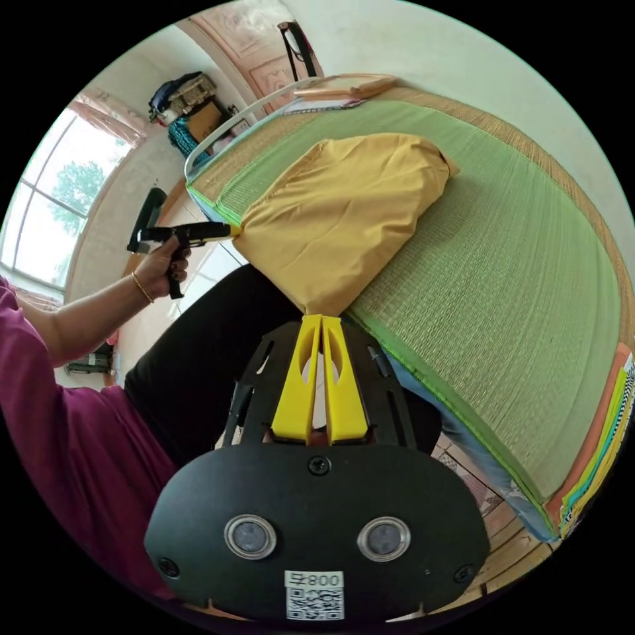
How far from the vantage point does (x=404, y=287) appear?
0.215 m

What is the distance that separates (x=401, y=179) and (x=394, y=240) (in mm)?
105

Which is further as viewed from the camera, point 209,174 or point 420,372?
point 209,174

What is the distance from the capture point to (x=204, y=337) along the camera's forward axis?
226 mm

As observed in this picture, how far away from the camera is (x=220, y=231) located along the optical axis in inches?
9.87

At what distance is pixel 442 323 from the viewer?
7.55 inches

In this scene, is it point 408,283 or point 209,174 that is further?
point 209,174

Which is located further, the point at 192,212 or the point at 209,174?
the point at 192,212

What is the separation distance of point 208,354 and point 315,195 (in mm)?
287

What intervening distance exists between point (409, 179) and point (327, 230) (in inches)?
5.66

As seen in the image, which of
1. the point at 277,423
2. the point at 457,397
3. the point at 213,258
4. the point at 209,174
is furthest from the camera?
the point at 213,258

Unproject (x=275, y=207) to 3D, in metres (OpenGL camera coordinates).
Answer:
(-0.077, 0.197, -0.272)

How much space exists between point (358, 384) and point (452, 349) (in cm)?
17.5

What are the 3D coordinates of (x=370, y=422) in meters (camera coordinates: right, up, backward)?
(0.018, -0.036, -0.062)

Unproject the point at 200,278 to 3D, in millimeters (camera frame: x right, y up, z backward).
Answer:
(-945, 354, -1254)

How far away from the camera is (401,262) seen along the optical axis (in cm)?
22.4

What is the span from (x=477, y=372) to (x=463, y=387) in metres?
0.026

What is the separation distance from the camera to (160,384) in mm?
188

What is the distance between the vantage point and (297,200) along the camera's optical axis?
25.8 cm

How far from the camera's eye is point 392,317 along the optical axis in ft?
0.690

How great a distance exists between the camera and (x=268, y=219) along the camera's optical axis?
0.270 m

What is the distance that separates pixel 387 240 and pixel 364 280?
0.195 feet

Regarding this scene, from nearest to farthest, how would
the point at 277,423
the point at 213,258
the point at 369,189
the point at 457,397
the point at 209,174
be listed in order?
the point at 277,423 < the point at 457,397 < the point at 369,189 < the point at 209,174 < the point at 213,258
